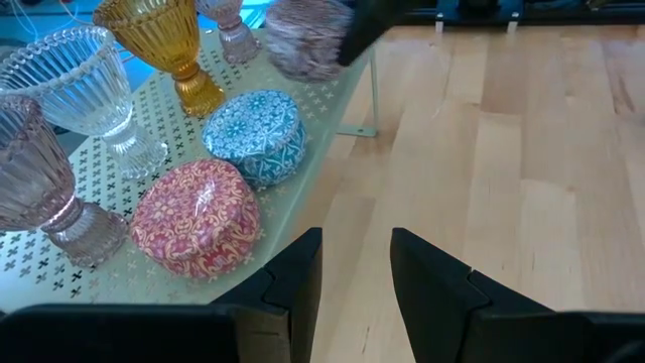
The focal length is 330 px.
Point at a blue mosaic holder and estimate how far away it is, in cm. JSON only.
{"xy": [252, 131], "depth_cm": 19.3}
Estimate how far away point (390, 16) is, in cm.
19.9
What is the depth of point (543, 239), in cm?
30.5
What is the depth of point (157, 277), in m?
0.194
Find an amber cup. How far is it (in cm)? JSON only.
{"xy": [160, 40], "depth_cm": 22.9}
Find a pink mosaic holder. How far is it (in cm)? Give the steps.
Location: (197, 218)
Edge pixels: (152, 258), (247, 185)
Size in the image = √((247 - 152)² + (258 - 185)²) = 120 px
Physical size ≈ 5.8 cm
Distance = focal length · physical size / size in the image = 330 · 5.8 / 120 = 15.9 cm
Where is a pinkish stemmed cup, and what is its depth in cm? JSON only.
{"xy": [40, 165], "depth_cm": 15.3}
